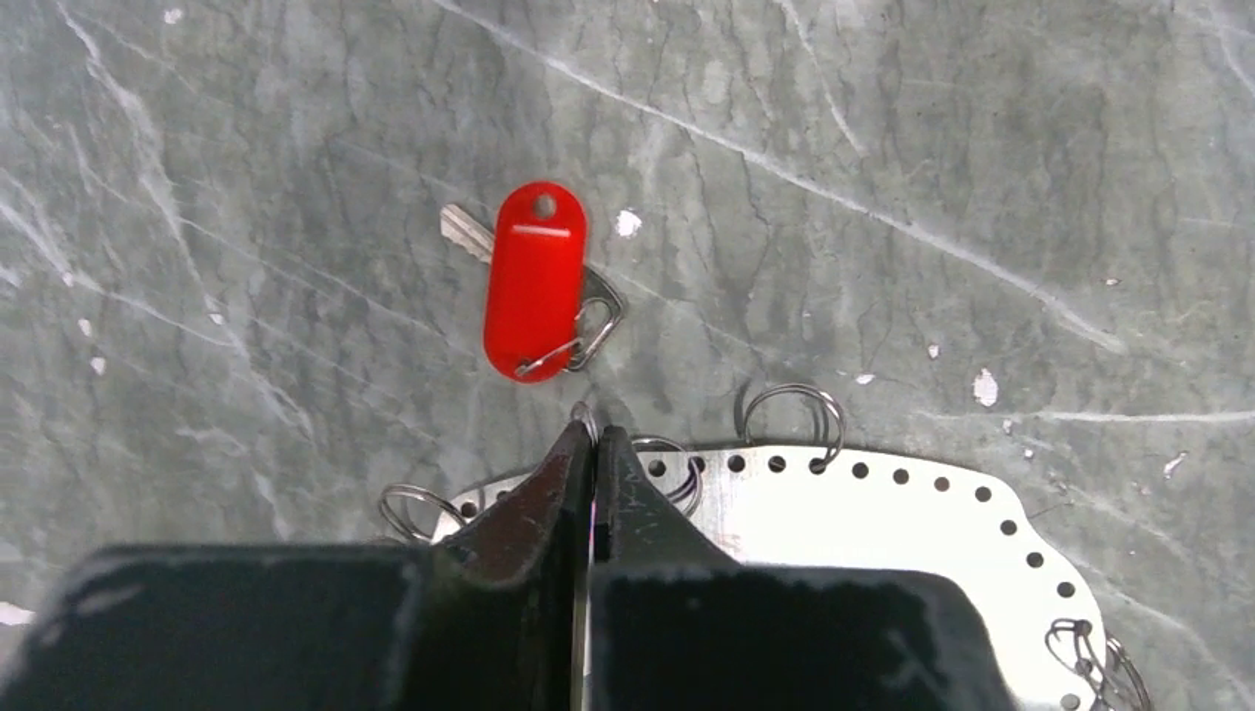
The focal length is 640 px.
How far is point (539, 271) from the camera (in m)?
0.154
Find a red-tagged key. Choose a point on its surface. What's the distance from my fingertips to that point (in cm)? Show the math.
Where the fingertips would meet: pixel (599, 434), depth: about 14.9 cm
Red-tagged key: pixel (542, 225), depth: about 15.6 cm
Forward = object depth - fingertip depth = 15.6 - 14.9 = 0.7 cm
Right of the fingertips: about -1.4 cm
Down from the fingertips: about -5.0 cm
Straight-line distance = sqrt(forward^2 + right^2 + down^2) = sqrt(0.7^2 + (-1.4)^2 + (-5.0)^2) = 5.2 cm
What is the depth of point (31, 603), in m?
0.171
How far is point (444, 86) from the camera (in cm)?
16.0
